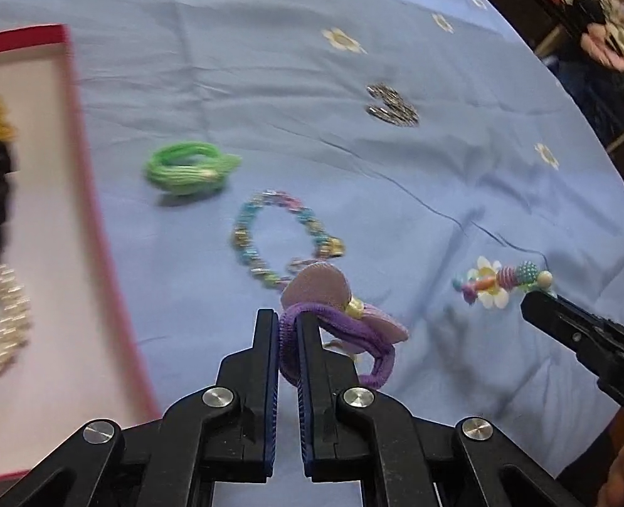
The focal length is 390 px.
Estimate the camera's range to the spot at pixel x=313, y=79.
326mm

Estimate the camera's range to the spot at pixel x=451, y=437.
75mm

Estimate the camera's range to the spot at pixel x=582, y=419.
268mm

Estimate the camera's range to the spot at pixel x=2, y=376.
128mm

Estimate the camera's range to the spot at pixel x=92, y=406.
144mm

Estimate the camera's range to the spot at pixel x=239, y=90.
279mm

